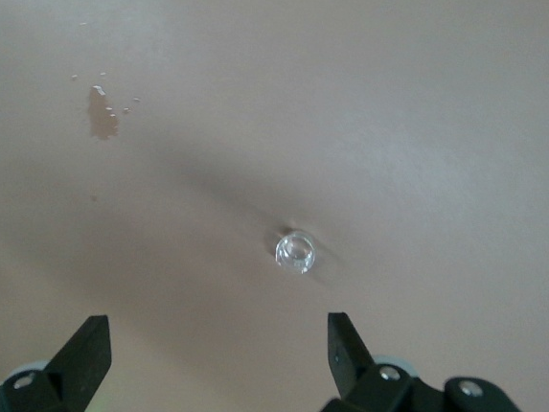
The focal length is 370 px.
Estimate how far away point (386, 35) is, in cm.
49.5
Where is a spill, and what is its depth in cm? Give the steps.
Position in the image: (104, 122)
Edge pixels: (98, 86), (106, 139)
Span in the image = √((106 - 98)² + (139 - 86)²) = 54 px
True span ≈ 8.8 cm
Distance from the camera = focal length × true span / span in the image = 370 × 8.8 / 54 = 60.3 cm
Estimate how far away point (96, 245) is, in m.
0.62
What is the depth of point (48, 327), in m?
0.66
